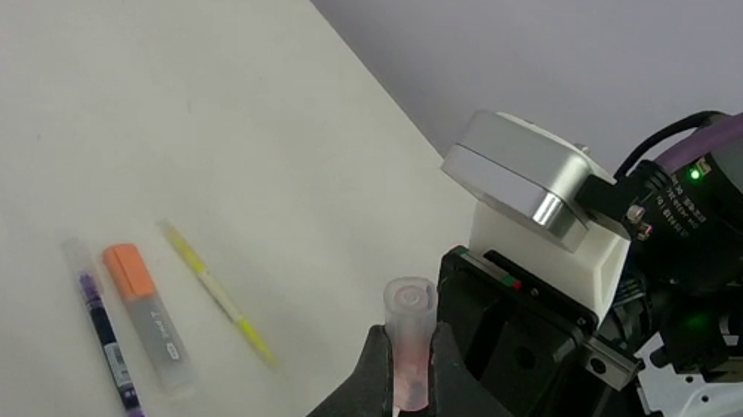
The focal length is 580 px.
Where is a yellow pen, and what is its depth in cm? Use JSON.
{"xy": [175, 237], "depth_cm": 46.2}
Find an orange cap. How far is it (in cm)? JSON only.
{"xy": [125, 263], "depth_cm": 41.2}
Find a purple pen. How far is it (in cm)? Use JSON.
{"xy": [79, 259], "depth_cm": 40.7}
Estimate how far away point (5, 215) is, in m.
0.39
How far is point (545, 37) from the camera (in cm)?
70.3
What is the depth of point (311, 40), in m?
0.72
